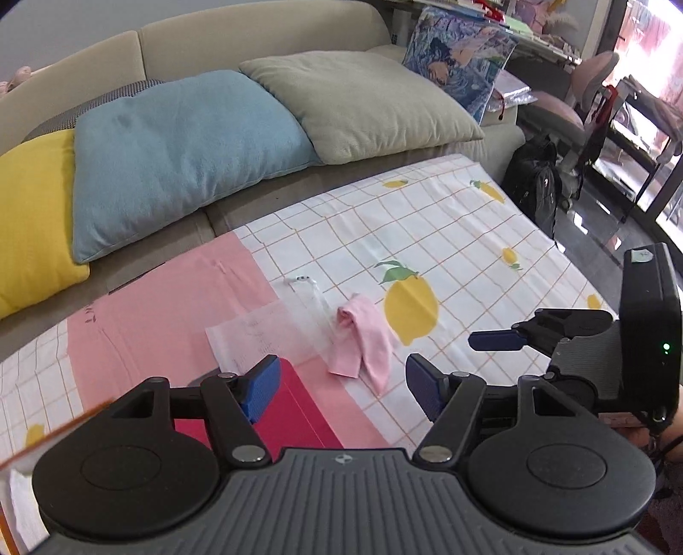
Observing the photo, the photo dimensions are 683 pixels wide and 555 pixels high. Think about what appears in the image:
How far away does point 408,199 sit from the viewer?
1.706 ft

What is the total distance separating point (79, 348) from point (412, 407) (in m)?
0.431

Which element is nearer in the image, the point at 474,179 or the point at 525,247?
the point at 525,247

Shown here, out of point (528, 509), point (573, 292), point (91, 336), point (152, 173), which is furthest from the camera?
point (573, 292)

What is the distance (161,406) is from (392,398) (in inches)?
11.44

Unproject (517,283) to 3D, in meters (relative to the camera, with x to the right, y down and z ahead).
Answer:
(0.269, -0.003, 0.441)

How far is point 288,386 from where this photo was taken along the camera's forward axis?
0.210 m

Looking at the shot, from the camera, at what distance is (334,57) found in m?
0.648

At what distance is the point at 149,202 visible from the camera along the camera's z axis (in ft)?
1.220

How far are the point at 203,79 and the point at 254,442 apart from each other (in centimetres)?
69.8

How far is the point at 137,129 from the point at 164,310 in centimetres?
32.4

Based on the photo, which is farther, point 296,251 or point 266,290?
point 296,251

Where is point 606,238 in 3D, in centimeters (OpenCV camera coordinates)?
(161.4, -29.2, 143.6)

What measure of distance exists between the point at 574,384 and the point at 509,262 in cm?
36.0

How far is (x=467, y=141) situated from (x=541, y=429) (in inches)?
31.06

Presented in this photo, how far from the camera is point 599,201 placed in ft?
5.140

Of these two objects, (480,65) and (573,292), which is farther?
(480,65)

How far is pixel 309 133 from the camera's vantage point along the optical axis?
19.73 inches

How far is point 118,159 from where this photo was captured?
37.3cm

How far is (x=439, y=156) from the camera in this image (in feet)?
2.165

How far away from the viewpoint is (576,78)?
1.013 meters

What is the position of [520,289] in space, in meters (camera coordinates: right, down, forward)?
(0.271, 0.006, 0.434)

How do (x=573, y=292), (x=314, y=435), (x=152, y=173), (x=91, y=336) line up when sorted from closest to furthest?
(x=314, y=435)
(x=91, y=336)
(x=152, y=173)
(x=573, y=292)
